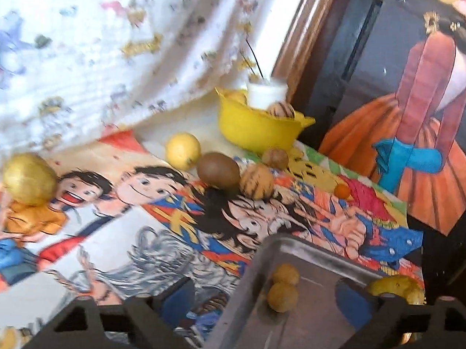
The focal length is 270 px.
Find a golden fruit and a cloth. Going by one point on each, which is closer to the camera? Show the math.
Golden fruit: at (286, 274), depth ≈ 25.6 cm
Cloth: at (79, 51), depth ≈ 19.5 cm
Depths: 19.5 < 25.6
Answer: cloth
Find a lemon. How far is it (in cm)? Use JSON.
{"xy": [182, 150], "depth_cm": 36.5}
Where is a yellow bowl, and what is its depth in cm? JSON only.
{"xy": [255, 130], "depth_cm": 49.3}
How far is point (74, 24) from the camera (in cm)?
16.8
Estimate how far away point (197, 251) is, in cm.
26.3
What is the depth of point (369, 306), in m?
0.104
